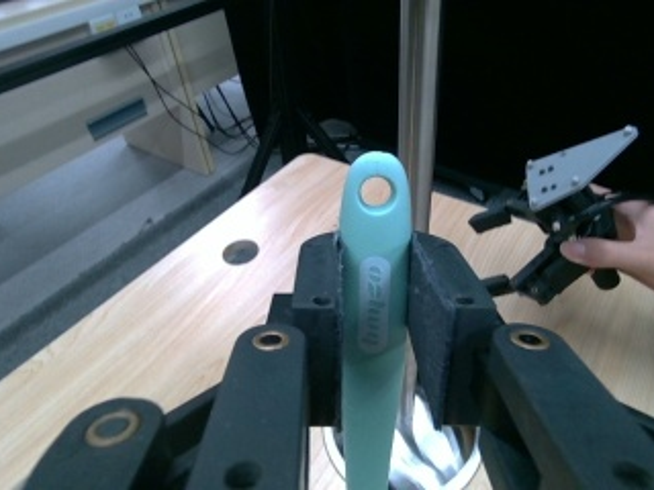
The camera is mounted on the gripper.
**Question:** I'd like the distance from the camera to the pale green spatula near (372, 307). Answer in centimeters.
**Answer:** About 11.3 cm from the camera.

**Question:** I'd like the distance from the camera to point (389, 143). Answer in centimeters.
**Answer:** About 169.9 cm from the camera.

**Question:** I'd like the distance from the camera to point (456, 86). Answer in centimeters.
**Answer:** About 135.6 cm from the camera.

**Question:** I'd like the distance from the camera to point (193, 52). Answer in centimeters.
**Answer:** About 158.9 cm from the camera.

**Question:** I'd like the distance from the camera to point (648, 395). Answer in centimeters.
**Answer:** About 40.9 cm from the camera.

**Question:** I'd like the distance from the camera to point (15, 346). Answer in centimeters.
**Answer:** About 125.9 cm from the camera.

